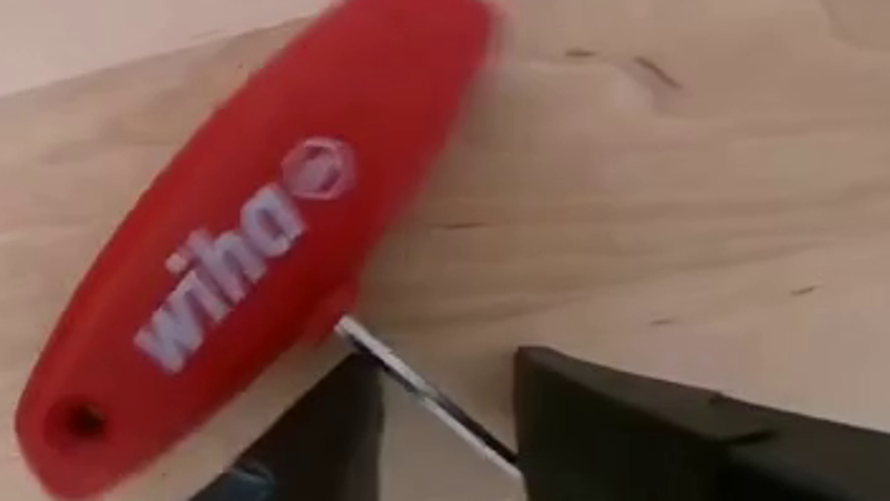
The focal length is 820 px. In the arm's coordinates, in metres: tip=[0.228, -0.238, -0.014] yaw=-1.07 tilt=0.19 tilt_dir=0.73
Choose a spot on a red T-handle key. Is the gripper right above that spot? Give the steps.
Red T-handle key: at (221, 279)
Spot straight below the gripper: (446, 390)
Offset right in the image ≈ -0.027 m
Offset up in the image ≈ 0.018 m
Image right, in the arm's axes = (cos(yaw), sin(yaw)) = (cos(-1.07), sin(-1.07)) = (0.480, -0.877)
Image up, in the arm's axes = (-sin(yaw), cos(yaw)) = (0.877, 0.480)
Move = offset right × image right + offset up × image up = -0.027 × (0.480, -0.877) + 0.018 × (0.877, 0.480) = (0.003, 0.032) m
New position = tip + move = (0.228, -0.238) + (0.003, 0.032) = (0.231, -0.206) m
Length of the move = √(0.003² + 0.032²) = 0.032 m
Lined up (within 0.02 m)? 0.032 ≥ 0.02, so no
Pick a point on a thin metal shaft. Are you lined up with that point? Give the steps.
Thin metal shaft: at (350, 330)
Spot straight below the gripper: (446, 390)
Offset right in the image ≈ -0.013 m
Offset up in the image ≈ 0.009 m
Image right, in the arm's axes = (cos(yaw), sin(yaw)) = (cos(-1.07), sin(-1.07)) = (0.480, -0.877)
Image up, in the arm's axes = (-sin(yaw), cos(yaw)) = (0.877, 0.480)
Move = offset right × image right + offset up × image up = -0.013 × (0.480, -0.877) + 0.009 × (0.877, 0.480) = (0.002, 0.016) m
New position = tip + move = (0.228, -0.238) + (0.002, 0.016) = (0.230, -0.222) m
Length of the move = √(0.002² + 0.016²) = 0.016 m
Lined up (within 0.02 m)? 0.016 < 0.02, so yes
